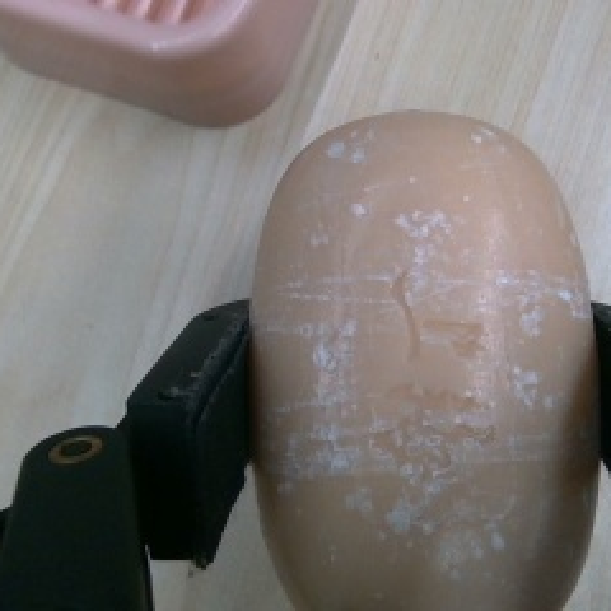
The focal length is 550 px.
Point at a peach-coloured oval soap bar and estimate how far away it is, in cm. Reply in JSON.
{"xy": [426, 365], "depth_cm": 7.3}
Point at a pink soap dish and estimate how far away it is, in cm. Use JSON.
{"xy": [192, 57], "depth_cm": 11.7}
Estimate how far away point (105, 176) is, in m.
0.148
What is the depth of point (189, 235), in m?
0.145
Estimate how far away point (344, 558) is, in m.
0.072
